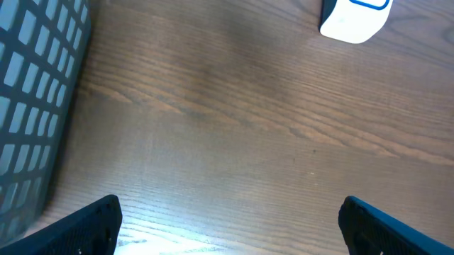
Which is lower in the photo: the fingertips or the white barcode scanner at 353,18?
The fingertips
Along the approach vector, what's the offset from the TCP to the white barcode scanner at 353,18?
Approx. 12.8 inches
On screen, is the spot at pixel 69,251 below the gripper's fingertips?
Yes
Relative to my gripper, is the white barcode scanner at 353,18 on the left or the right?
Right
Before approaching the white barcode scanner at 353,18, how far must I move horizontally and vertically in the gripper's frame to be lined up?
7.7 inches right and 2.8 inches up
